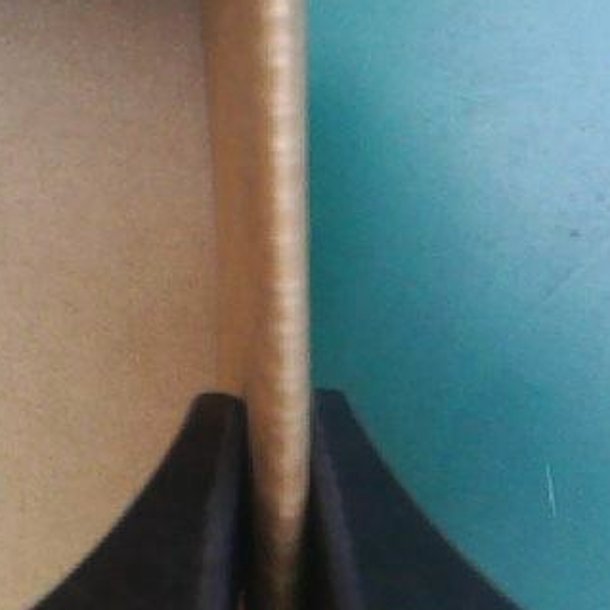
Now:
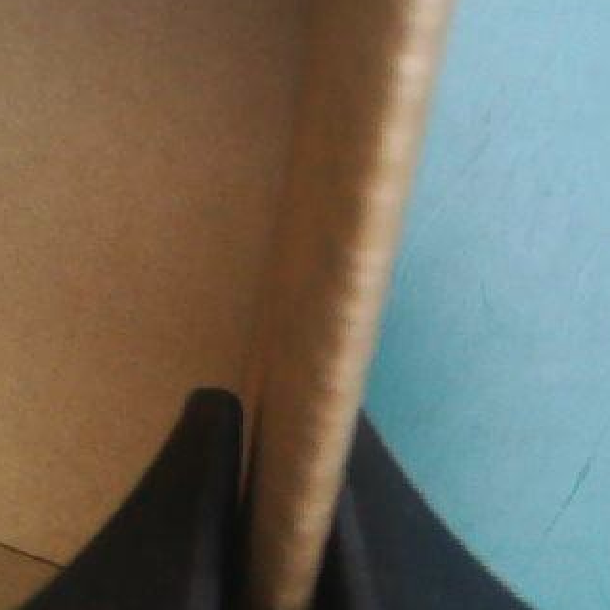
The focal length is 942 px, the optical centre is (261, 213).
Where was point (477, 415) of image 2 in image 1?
hidden
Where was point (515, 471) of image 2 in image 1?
out of view
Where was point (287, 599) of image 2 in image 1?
moved
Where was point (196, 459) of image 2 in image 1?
on the gripper
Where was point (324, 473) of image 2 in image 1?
moved
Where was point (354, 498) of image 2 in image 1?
on the gripper
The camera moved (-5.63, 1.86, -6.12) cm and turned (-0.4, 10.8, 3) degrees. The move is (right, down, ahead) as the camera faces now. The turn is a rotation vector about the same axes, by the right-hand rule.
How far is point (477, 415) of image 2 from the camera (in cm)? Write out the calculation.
In image 1: hidden, so can't triangulate
Estimated depth ≈ 27.6 cm
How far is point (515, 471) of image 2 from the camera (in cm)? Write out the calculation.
In image 1: out of view, so can't triangulate
Estimated depth ≈ 27.4 cm
